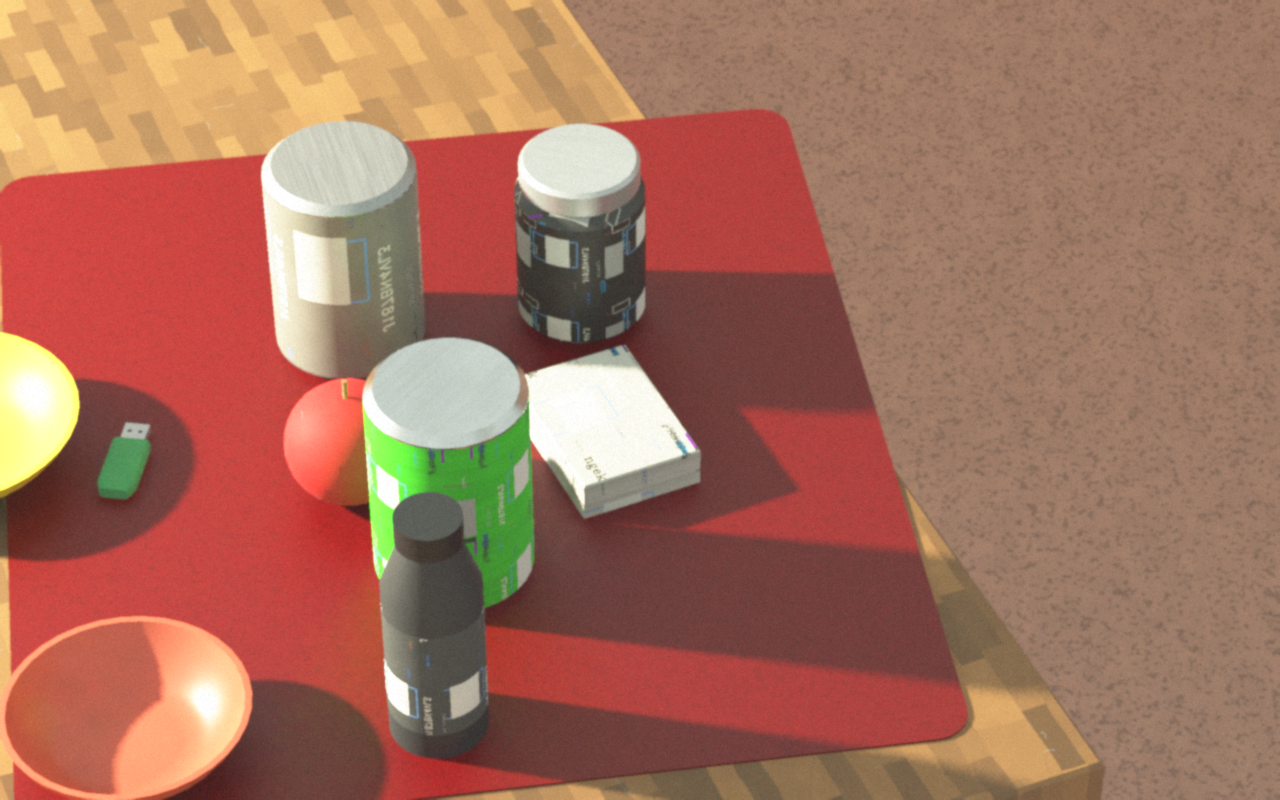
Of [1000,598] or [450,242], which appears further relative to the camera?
[1000,598]

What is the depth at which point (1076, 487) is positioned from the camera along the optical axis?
2.815 m

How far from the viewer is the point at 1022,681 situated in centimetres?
157.9

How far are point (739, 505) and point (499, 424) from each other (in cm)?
16.6

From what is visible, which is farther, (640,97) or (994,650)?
(640,97)

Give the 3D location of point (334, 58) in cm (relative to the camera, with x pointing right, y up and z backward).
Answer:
(-16.9, 18.8, -193.7)

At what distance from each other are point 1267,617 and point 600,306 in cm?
111.5

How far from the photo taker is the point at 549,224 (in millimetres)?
1701

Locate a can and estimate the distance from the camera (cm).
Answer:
[344, 247], 167.1 cm

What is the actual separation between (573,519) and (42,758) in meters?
0.281

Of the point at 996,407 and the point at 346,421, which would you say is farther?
the point at 996,407

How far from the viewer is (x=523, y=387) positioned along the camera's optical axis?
1.563 meters

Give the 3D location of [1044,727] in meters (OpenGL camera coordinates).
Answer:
(0.179, -0.145, -1.557)

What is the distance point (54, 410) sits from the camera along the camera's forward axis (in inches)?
66.63

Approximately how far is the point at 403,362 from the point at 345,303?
129 millimetres

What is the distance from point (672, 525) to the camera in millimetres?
1654

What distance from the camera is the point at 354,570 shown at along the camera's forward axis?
1631mm

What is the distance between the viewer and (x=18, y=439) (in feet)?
5.557
